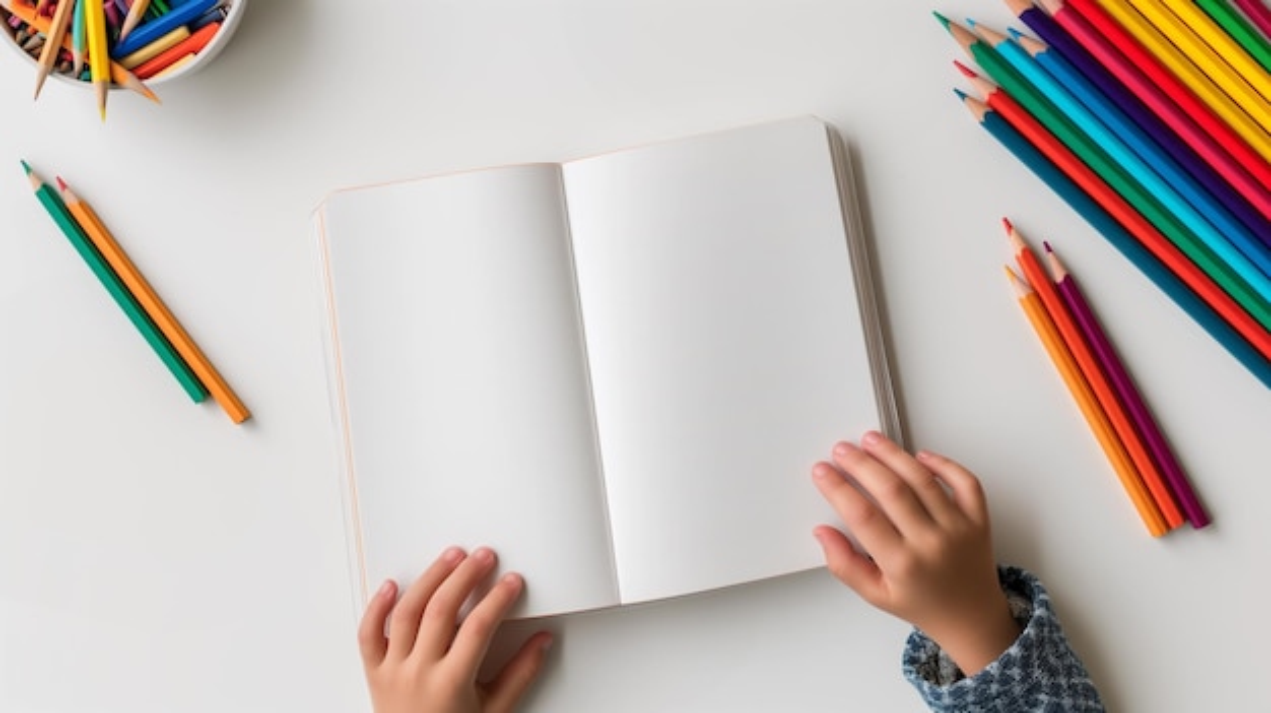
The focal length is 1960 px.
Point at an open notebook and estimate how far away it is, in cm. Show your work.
Position in the image: (601, 362)
Endpoints: (338, 419), (874, 309)
Span in pixels = sqrt((874 - 338)^2 + (419 - 309)^2) = 547 px
Physical span ≈ 26.6 cm
Depth = focal length * physical span / span in pixels = 1960 * 26.6 / 547 = 95.3 cm
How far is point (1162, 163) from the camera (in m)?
0.96
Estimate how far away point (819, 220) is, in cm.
96.1
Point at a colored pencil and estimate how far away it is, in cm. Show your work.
Position in the image: (1097, 378)
Endpoints: (1004, 220), (1178, 525)
Span in pixels = sqrt((1178 - 1004)^2 + (525 - 220)^2) = 351 px
Physical span ≈ 17.5 cm
Depth = focal length * physical span / span in pixels = 1960 * 17.5 / 351 = 97.7 cm
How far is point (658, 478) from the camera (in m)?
0.95
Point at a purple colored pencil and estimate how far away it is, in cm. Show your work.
Position in the image: (1127, 393)
Endpoints: (1044, 244), (1202, 527)
Span in pixels = sqrt((1202 - 1044)^2 + (527 - 244)^2) = 324 px
Physical span ≈ 16.1 cm
Depth = focal length * physical span / span in pixels = 1960 * 16.1 / 324 = 97.4 cm
